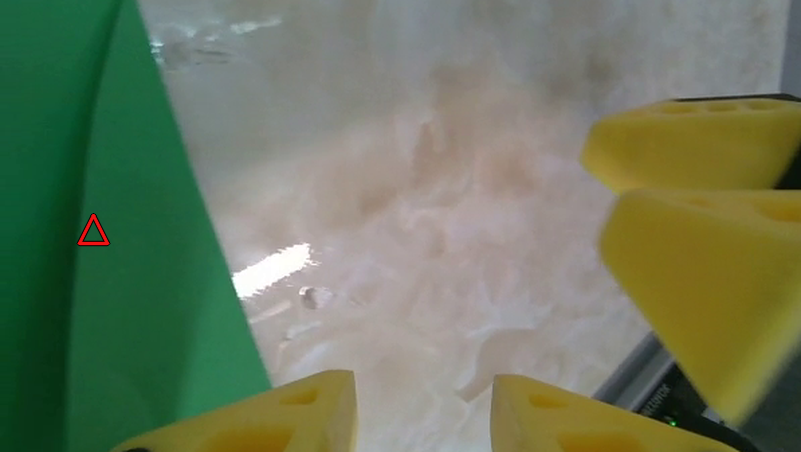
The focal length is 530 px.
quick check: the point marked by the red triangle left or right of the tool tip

left

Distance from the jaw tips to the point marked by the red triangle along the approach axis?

approximately 24 millimeters

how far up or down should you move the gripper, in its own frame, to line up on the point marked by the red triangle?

up by 21 millimeters

